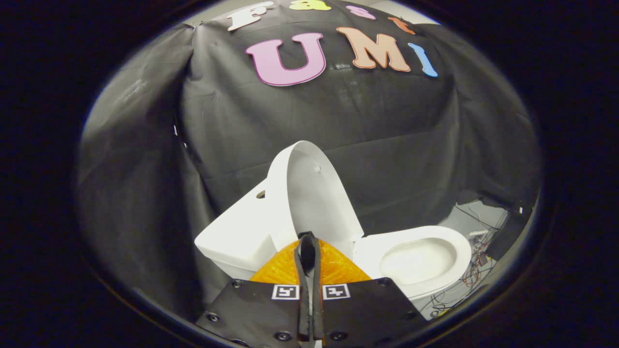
The estimated depth of pixel (x=274, y=121) from the camera is 51.4 centimetres.
The estimated depth of the tank located at (x=236, y=231) from the camera is 18.3 centimetres.
The estimated depth of pixel (x=221, y=183) from the camera is 52.3 centimetres.
The estimated depth of pixel (x=413, y=191) from the camera is 72.8 centimetres.
The estimated depth of pixel (x=338, y=255) from the camera is 10.6 centimetres.
The estimated depth of pixel (x=271, y=289) from the camera is 6.1 centimetres.
